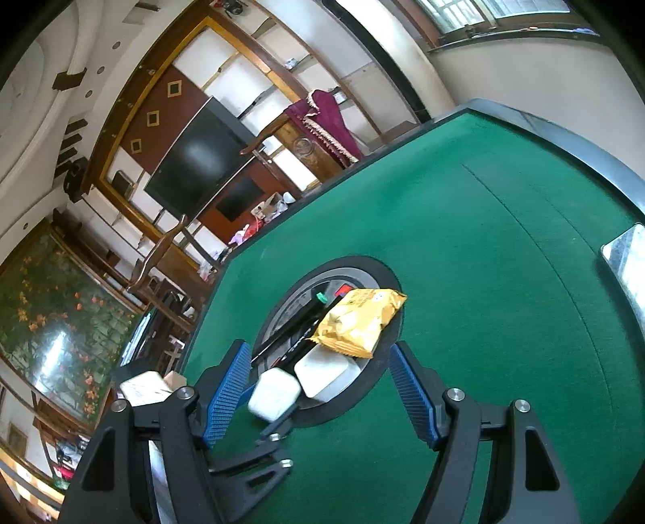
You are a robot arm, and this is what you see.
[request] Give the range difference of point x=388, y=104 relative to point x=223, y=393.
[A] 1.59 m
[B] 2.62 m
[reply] [A]
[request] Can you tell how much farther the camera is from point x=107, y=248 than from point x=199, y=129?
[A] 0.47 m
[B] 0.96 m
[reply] [B]
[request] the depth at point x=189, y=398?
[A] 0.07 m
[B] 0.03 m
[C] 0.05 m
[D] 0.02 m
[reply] [A]
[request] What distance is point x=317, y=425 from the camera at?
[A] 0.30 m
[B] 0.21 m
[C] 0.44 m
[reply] [B]
